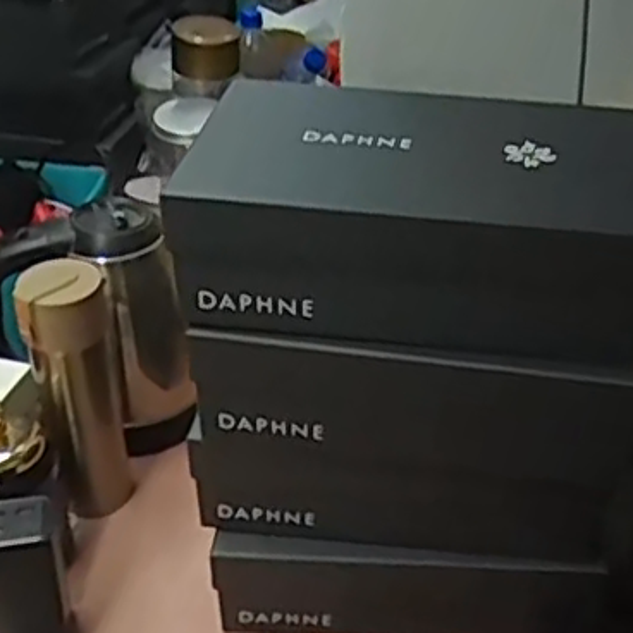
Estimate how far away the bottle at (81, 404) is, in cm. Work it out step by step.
Opposite edges: (50, 259), (103, 517)
Actual size ≈ 22.4 cm
Size in the image = √((103 - 50)² + (517 - 259)²) = 263 px
Focal length ≈ 960 px
Depth = focal length × actual size / size in the image = 960 × 22.4 / 263 = 81.8 cm
